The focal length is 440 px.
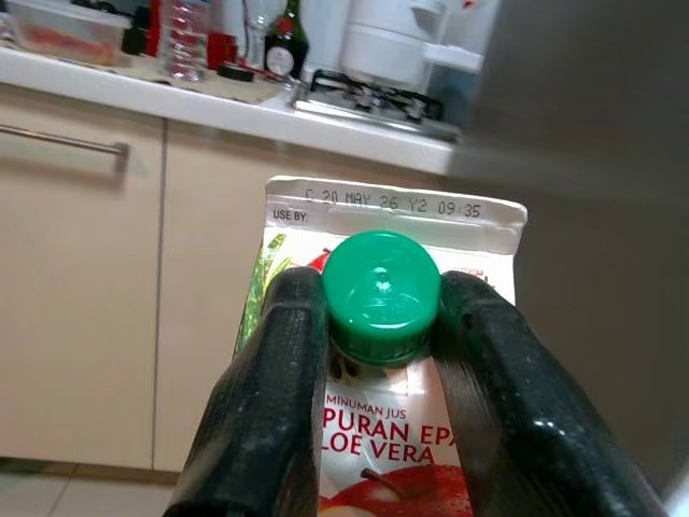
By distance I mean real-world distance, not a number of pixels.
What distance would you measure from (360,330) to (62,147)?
615mm

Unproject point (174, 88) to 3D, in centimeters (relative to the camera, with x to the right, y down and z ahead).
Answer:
(-20.8, -19.9, 53.4)

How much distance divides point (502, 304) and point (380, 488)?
5.2 cm

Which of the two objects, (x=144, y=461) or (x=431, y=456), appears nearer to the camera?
(x=431, y=456)

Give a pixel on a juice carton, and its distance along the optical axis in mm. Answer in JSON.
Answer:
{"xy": [392, 451], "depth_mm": 100}

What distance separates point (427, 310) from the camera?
91 millimetres

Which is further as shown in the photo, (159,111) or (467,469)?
(159,111)

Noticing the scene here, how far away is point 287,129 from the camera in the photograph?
0.554 meters

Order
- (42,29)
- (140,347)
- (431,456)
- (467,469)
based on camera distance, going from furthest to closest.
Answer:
1. (140,347)
2. (42,29)
3. (431,456)
4. (467,469)

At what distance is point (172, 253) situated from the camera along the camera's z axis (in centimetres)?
62.8

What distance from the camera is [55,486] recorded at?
2.796ft

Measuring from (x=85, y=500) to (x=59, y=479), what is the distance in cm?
7.4

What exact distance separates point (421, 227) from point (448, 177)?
0.468 m

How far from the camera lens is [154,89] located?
1.740ft

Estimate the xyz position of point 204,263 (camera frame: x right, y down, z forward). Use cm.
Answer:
(-20.5, 1.8, 63.6)

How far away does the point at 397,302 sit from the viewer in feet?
0.300

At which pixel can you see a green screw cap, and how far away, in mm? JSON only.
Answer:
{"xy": [381, 282], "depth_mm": 94}

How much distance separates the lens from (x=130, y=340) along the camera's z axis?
0.686 meters

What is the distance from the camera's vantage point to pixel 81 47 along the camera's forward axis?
540 millimetres
